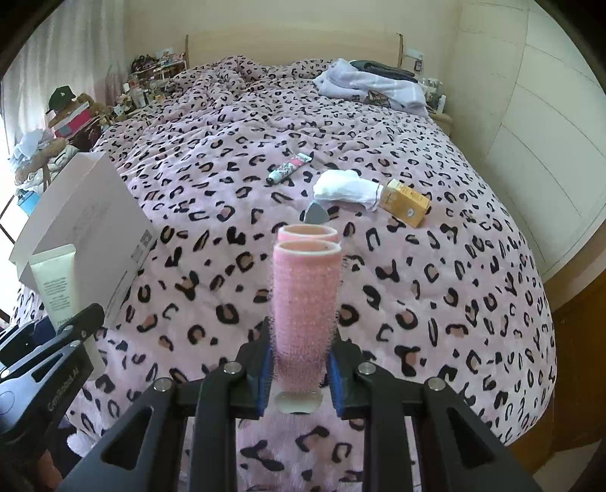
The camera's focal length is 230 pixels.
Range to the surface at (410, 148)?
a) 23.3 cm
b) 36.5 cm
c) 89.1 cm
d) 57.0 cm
d) 57.0 cm
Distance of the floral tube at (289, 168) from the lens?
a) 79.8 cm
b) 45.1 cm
b) 45.1 cm
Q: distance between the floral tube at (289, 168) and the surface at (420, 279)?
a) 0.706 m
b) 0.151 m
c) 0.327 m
c) 0.327 m
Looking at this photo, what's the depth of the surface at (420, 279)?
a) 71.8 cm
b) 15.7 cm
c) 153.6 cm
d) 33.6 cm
d) 33.6 cm
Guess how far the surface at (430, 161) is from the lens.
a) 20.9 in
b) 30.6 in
a) 20.9 in
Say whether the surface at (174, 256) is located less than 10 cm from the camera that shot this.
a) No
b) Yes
a) No
